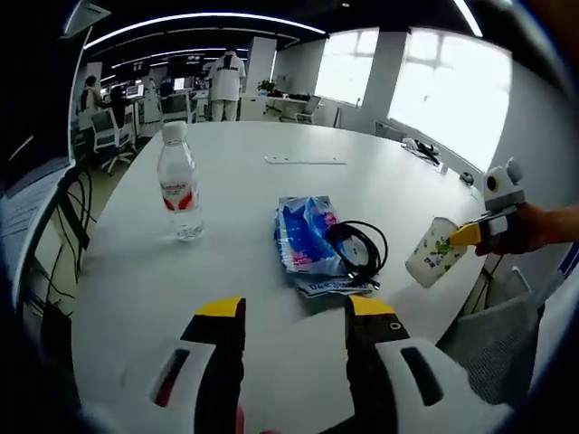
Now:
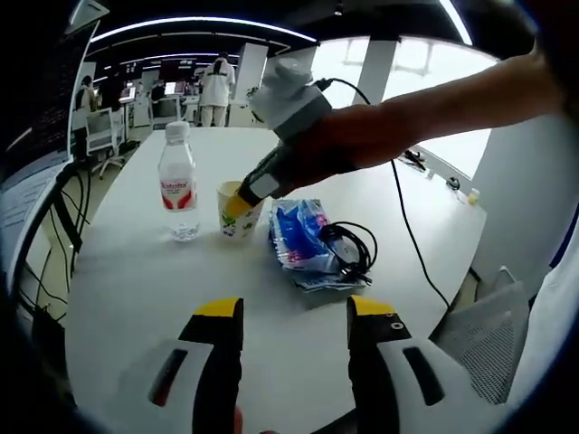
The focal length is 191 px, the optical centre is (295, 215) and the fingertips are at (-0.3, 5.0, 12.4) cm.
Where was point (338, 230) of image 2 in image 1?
[347, 229]
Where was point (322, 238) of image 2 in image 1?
[329, 239]
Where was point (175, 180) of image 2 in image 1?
[175, 181]
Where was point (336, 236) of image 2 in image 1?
[344, 236]
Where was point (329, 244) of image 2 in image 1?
[337, 244]
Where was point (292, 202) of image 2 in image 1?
[299, 199]
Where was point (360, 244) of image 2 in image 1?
[370, 244]
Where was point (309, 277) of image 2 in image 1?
[314, 280]
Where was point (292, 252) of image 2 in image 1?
[297, 254]
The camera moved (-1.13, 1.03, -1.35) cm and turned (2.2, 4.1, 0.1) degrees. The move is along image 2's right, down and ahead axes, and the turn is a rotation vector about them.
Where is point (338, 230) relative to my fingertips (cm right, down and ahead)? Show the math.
Same point in image 1: (347, 229)
Lens distortion: small
With the camera's turn undone = (347, 229) rotated by (-2.2, -4.1, -0.1) degrees = (333, 236)
Disparity in y = 236 − 230 = 6 px, too small to triangulate
Estimated depth ≈ 34.1 cm
Right of the camera ≈ 7.9 cm
Down from the camera ≈ 2.6 cm
Offset = (right, down, depth) − fingertips = (7.9, 2.6, 34.1) − (-0.3, 5.0, 12.4) = (8.2, -2.4, 21.7) cm
Between the fingers? no
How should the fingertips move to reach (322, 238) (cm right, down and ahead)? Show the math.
Same point in image 1: (329, 239)
Lens distortion: small
With the camera's turn undone = (329, 239) rotated by (-2.2, -4.1, -0.1) degrees = (315, 246)
Disparity in y = 246 − 238 = 8 px, too small to triangulate
Estimated depth ≈ 30.8 cm
Right of the camera = (x − centre x) × depth ÷ focal length = (322 − 295) × 30.8 ÷ 191 = 4.4 cm
Down from the camera = (y − centre y) × depth ÷ focal length = (238 − 215) × 30.8 ÷ 191 = 3.7 cm
Offset = (right, down, depth) − fingertips = (4.4, 3.7, 30.8) − (-0.3, 5.0, 12.4) = (4.7, -1.3, 18.4) cm
Between the fingers? no
